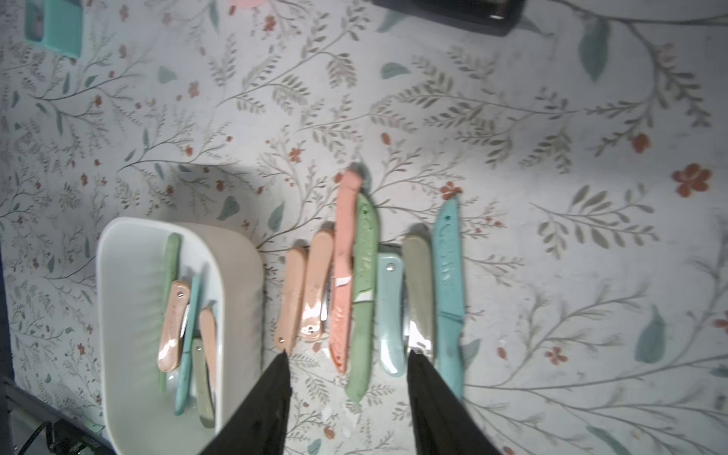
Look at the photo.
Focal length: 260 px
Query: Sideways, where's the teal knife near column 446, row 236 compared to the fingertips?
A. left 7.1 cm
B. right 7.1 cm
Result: B. right 7.1 cm
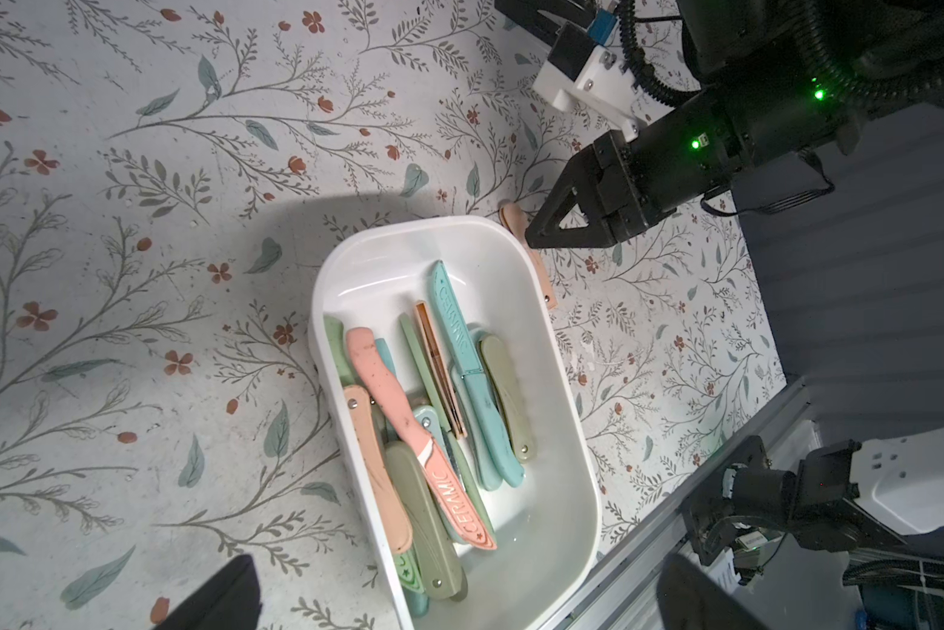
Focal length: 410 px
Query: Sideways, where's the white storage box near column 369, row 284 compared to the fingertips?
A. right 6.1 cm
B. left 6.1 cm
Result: B. left 6.1 cm
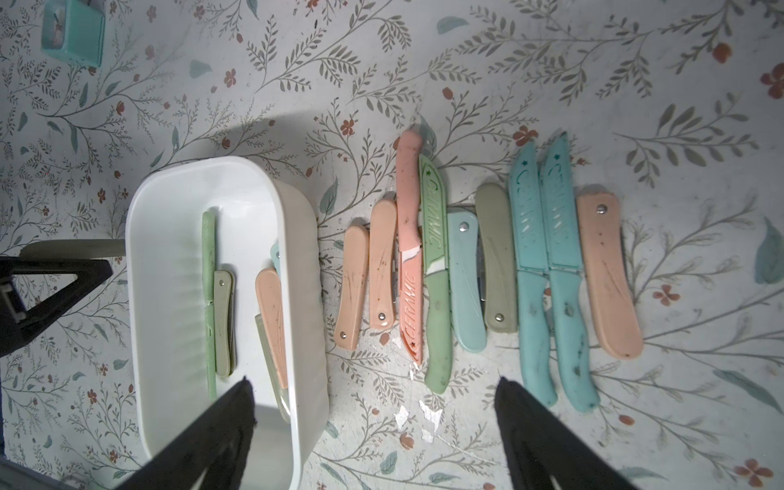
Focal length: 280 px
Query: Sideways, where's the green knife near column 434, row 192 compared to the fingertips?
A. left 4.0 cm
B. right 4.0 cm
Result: B. right 4.0 cm
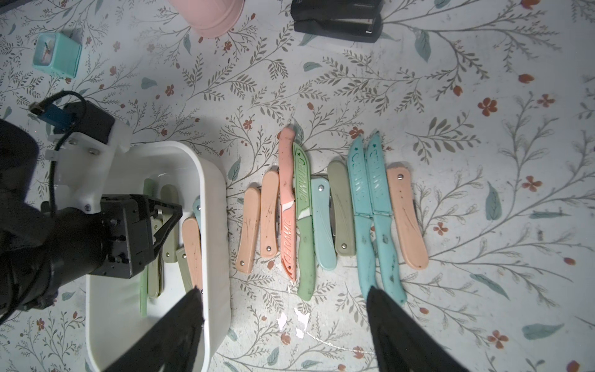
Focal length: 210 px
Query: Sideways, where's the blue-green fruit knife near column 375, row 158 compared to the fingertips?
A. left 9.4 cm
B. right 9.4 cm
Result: B. right 9.4 cm
